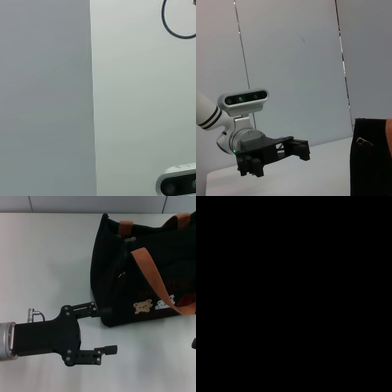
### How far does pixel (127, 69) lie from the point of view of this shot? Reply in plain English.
The photo places pixel (127, 69) at a depth of 6.1 ft.

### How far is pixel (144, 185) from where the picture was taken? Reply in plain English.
In this image, the depth of pixel (144, 185) is roughly 6.0 ft.

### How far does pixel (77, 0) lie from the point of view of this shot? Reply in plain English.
In camera coordinates, pixel (77, 0) has a depth of 2.9 ft.

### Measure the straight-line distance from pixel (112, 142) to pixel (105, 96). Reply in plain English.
As the crow flies, pixel (112, 142) to pixel (105, 96) is 0.5 ft.

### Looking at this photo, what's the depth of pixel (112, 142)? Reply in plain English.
Pixel (112, 142) has a depth from the camera of 6.0 ft.

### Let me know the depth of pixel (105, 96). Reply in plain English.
Looking through the camera, pixel (105, 96) is about 6.0 ft away.

